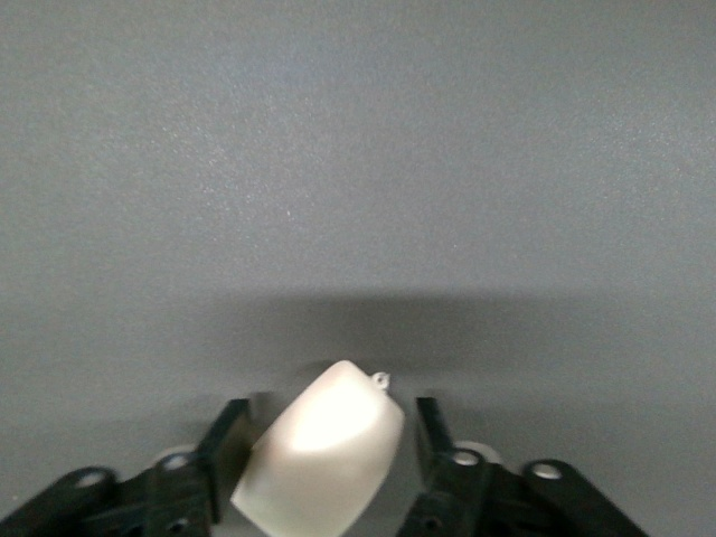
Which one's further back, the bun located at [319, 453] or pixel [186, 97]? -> Pixel [186, 97].
